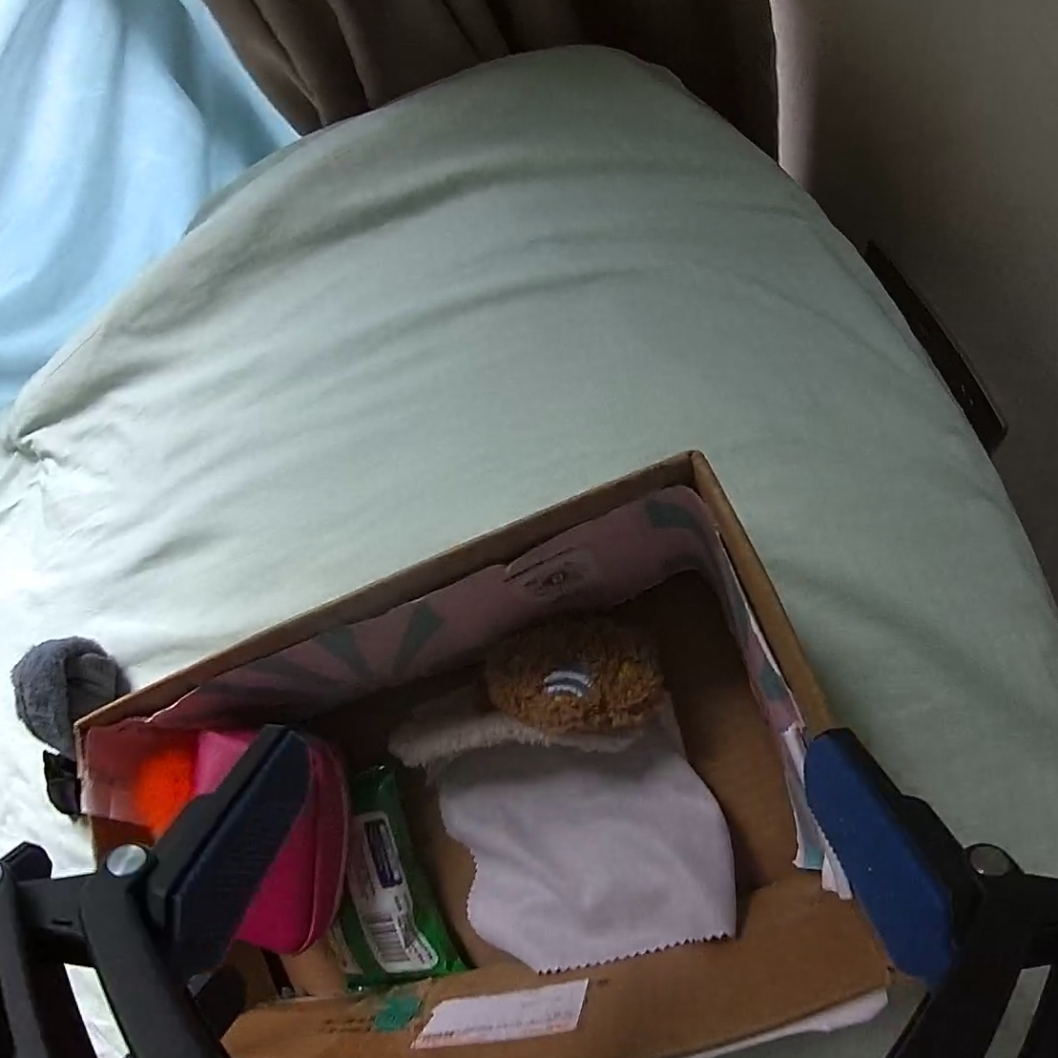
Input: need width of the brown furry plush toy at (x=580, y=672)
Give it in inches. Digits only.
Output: 1.7
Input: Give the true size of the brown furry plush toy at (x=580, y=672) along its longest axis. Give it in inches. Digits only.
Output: 2.6
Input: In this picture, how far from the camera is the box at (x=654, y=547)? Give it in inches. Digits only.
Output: 8.3
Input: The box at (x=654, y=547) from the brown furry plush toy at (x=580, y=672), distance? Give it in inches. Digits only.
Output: 2.1
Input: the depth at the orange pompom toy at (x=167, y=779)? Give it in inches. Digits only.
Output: 8.7
